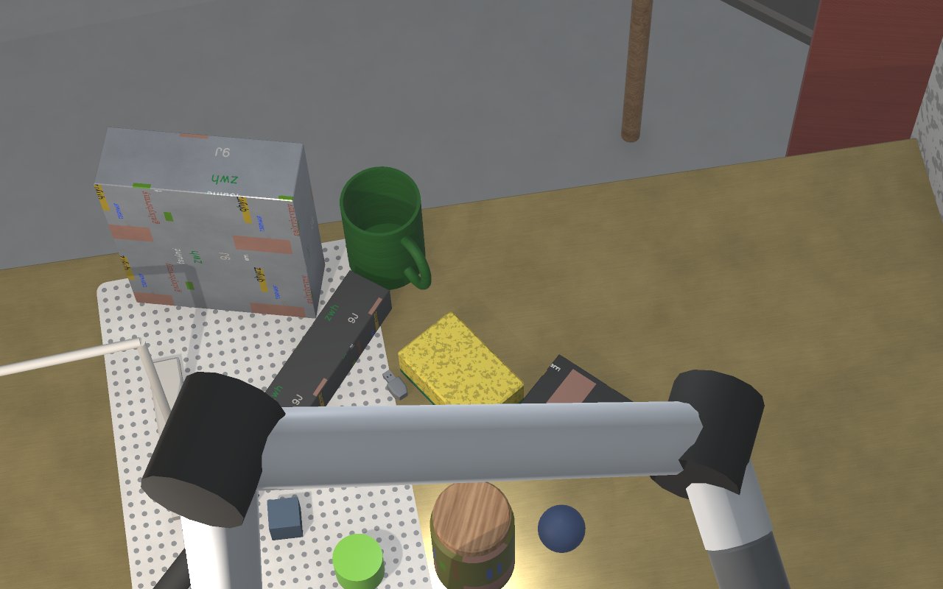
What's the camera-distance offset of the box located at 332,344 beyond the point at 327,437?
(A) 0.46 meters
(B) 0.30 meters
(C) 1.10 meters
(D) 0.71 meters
D
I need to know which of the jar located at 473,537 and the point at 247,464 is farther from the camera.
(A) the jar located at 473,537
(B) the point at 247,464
A
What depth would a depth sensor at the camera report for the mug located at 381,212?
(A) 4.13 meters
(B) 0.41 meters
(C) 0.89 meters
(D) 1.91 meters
D
